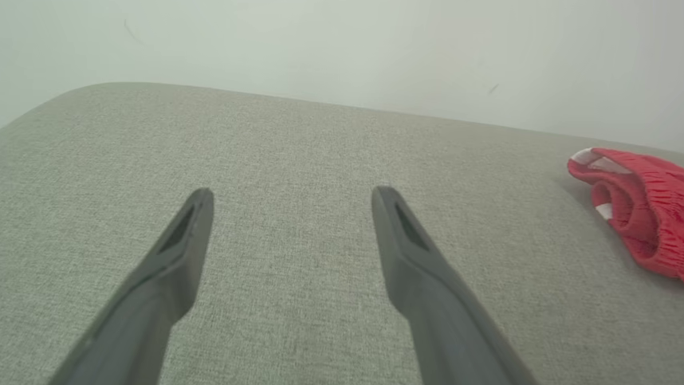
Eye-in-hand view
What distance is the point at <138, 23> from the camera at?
55 centimeters
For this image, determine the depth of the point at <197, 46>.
58 centimeters
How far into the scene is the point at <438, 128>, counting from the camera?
43 centimeters
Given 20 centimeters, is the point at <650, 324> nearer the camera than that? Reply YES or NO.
NO
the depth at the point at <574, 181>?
36 centimeters
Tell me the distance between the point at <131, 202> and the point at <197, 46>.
41 centimeters
